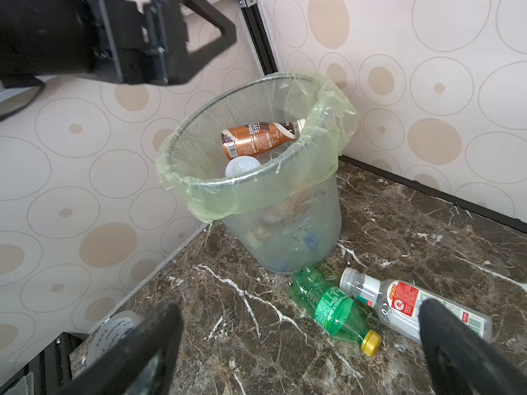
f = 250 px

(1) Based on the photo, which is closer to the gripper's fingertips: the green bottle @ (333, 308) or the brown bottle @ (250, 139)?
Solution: the green bottle
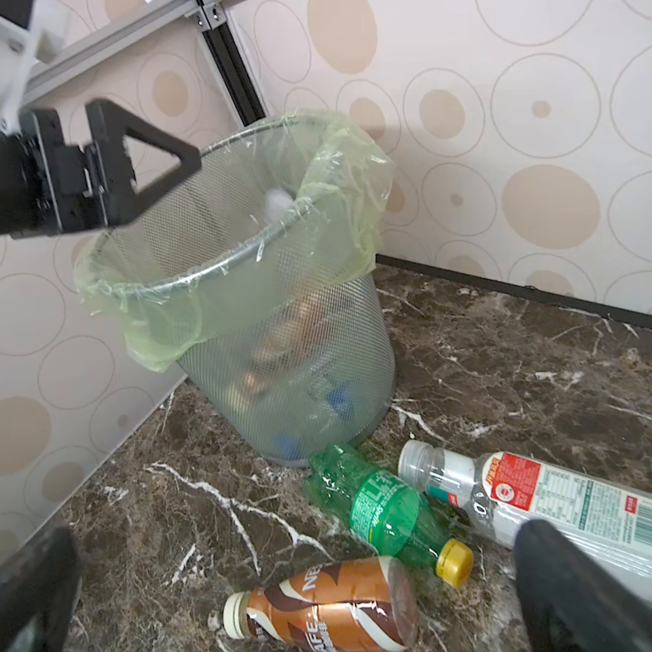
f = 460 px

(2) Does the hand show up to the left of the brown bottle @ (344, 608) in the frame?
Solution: yes
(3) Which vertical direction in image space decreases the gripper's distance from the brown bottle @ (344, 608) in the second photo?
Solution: down
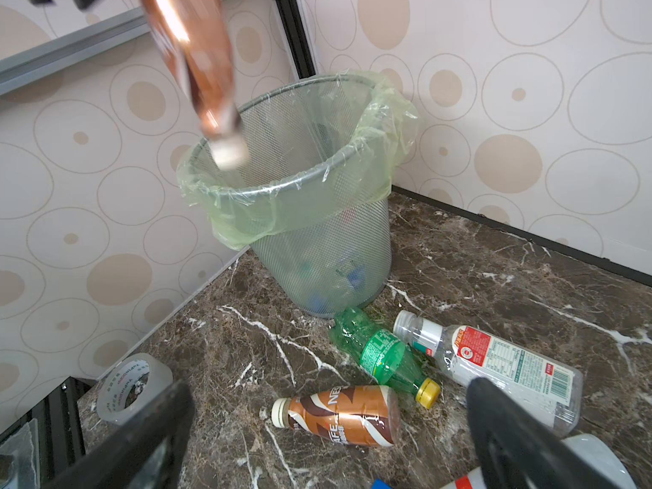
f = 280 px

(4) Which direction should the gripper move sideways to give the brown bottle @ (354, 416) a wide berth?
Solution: left
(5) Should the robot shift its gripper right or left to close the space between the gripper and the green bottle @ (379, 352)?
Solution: right
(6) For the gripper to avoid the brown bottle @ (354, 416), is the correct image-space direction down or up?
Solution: up
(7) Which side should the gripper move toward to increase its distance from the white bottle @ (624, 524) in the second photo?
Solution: left
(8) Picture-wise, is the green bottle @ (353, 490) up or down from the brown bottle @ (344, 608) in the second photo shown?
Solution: up
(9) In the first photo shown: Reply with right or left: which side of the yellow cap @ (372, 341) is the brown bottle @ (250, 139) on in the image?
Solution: left
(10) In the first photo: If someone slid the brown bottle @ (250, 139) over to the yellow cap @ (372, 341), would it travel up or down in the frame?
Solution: down
